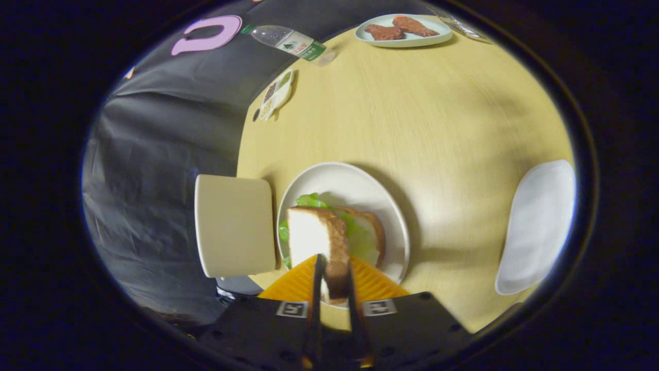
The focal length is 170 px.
| depth separation the white crusted bread slice at (315, 237) to the round white plate at (360, 180) | 5.4 cm |
| depth separation the spot at (369, 243) to the spot at (379, 82) | 4.1 cm |
| depth separation the spot at (436, 256) to the spot at (210, 106) | 41.4 cm |
| depth separation the spot at (466, 156) to the spot at (410, 77) | 3.6 cm |
